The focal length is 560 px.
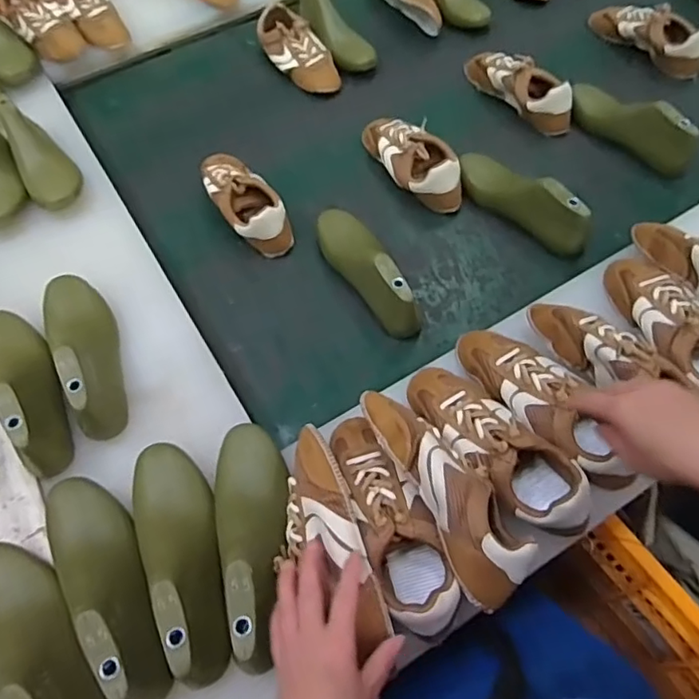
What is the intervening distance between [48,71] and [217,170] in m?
0.427

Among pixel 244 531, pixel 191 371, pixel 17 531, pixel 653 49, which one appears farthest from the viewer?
pixel 653 49

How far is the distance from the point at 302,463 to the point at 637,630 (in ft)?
1.909

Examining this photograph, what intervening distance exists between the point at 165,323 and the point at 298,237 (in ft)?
0.780

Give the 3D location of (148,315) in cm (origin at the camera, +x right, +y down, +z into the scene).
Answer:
(-25.7, -4.3, 71.6)

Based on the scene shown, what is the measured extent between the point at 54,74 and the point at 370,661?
1.054m

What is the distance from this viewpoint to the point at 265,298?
2.545 ft

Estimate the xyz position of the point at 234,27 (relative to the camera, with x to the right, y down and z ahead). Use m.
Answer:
(-0.229, -0.645, 1.123)

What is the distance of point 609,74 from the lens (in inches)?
40.80

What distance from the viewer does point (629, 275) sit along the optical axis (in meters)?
0.673

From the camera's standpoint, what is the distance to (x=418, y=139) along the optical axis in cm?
83.4

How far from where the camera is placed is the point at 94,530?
55.7 cm

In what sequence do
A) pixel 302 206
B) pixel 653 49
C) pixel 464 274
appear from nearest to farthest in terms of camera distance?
1. pixel 464 274
2. pixel 302 206
3. pixel 653 49

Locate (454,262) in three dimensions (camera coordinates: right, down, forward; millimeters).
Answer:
(148, -122, 791)

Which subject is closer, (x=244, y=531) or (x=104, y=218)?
(x=244, y=531)

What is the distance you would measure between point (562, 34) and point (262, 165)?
67.9 cm

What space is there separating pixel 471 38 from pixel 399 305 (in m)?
0.694

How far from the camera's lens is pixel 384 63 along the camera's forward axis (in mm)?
1120

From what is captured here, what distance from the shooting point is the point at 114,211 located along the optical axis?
820 mm

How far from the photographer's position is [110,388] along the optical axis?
2.083 feet

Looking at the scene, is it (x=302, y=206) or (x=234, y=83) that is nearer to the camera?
(x=302, y=206)

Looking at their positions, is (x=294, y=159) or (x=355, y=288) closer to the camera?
(x=355, y=288)

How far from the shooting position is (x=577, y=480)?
0.531m
